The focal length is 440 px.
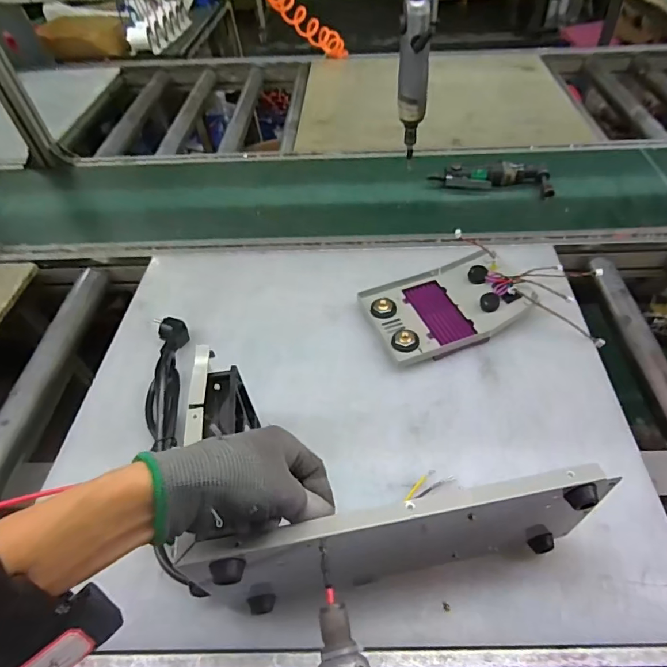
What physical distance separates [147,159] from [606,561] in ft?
3.885

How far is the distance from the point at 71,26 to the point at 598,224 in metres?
1.698

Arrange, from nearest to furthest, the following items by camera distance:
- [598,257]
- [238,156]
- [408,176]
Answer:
[598,257]
[408,176]
[238,156]

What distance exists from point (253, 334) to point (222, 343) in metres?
0.045

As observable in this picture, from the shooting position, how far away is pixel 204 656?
395 mm

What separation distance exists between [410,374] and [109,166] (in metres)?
0.914

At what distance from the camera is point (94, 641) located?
0.860 feet

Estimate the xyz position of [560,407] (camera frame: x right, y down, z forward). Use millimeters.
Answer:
(292, 97, 535)

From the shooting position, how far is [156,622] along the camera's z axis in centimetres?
42.4

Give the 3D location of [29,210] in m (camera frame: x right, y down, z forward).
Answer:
(-0.629, -0.247, 1.024)

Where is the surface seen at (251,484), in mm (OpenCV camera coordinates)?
(-51, 99, 281)

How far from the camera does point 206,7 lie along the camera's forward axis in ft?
6.588

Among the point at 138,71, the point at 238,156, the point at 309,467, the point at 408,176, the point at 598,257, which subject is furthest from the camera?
the point at 138,71

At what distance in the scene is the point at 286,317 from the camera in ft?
2.221

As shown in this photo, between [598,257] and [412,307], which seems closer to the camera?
[412,307]

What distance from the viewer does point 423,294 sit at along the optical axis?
68.6 centimetres

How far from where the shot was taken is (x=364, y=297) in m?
0.677

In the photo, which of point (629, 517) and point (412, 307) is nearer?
point (629, 517)

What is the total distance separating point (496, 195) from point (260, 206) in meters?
0.467

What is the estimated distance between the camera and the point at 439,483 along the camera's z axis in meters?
0.477

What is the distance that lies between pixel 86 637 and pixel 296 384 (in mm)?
367

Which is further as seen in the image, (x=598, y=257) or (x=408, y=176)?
(x=408, y=176)

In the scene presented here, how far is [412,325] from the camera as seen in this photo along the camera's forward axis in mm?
640
